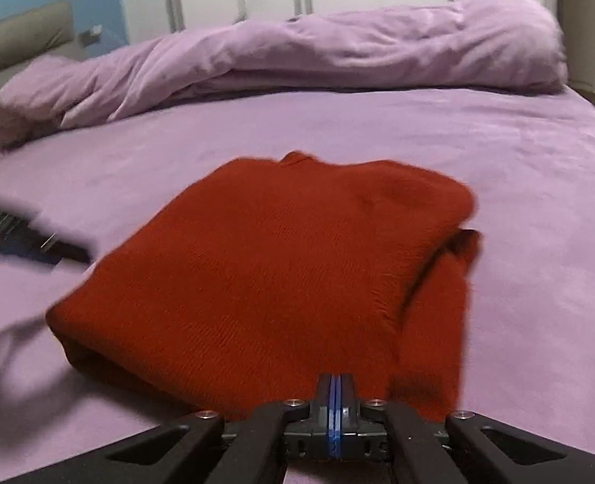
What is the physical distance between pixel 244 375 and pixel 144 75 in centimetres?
92.6

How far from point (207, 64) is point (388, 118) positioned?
1.570ft

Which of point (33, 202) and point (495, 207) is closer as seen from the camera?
point (495, 207)

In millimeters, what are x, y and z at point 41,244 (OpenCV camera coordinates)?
(-146, -3, 192)

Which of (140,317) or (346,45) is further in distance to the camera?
(346,45)

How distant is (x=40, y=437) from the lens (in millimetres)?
178

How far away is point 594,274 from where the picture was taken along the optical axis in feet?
0.734

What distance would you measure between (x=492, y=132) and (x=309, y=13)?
1801mm

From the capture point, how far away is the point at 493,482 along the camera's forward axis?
2.19 inches

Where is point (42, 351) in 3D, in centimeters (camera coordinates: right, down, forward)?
(-19.6, 7.5, 24.7)

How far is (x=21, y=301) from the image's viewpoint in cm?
31.8

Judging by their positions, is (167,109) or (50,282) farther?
(167,109)

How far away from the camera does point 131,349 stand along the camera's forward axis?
0.606ft

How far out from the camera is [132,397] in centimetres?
19.8

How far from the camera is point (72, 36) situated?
1.594 m

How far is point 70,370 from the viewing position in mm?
225

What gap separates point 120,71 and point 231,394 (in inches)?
40.36
